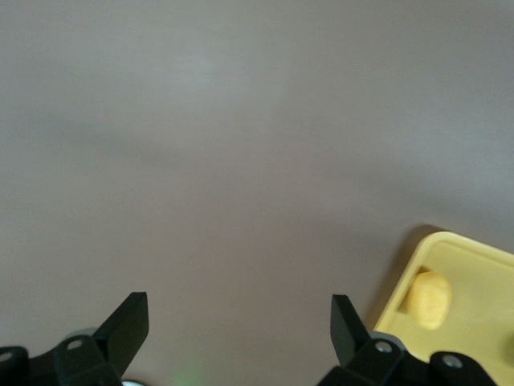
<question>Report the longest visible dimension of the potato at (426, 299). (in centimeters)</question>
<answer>8.4</answer>
